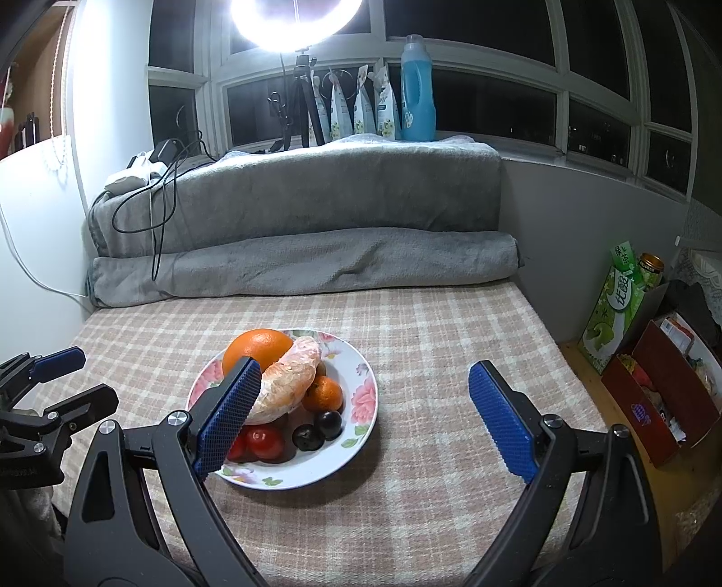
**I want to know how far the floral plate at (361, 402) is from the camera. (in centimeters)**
21.8 centimeters.

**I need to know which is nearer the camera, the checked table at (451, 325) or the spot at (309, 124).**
The checked table at (451, 325).

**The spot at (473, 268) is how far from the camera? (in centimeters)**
38.2 centimeters.

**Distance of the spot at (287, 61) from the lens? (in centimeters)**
79.3 centimeters.

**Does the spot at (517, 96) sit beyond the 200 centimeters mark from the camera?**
No.

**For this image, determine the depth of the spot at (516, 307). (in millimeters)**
346 millimeters.

